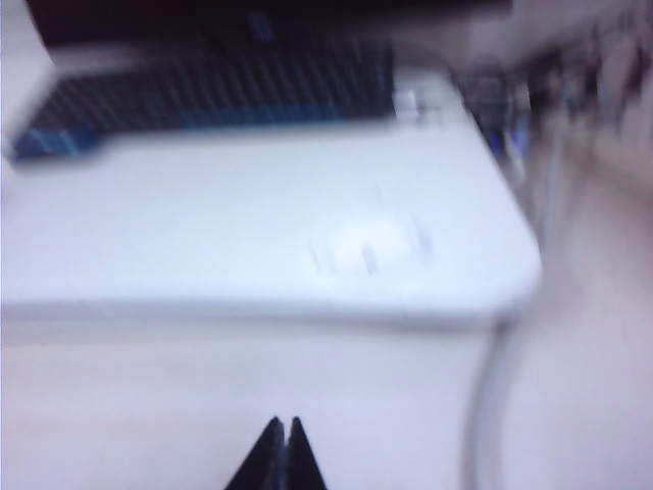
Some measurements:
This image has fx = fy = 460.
distance camera to the spot at pixel (464,293) (inches): 10.5
the spot at pixel (435,158) z-depth (inches): 16.0
dist the spot at pixel (509,67) to the spot at pixel (148,381) (inches): 23.4
Euclidean distance the spot at pixel (435,158) to the spot at pixel (311,116) (inches): 5.7
farther object (the spot at pixel (148,381) | the spot at pixel (403,95)): spot at pixel (403,95)
camera distance difference the spot at pixel (509,67) vs the spot at pixel (311,116) (inches): 6.2
range to the spot at pixel (387,65) (inches): 20.4
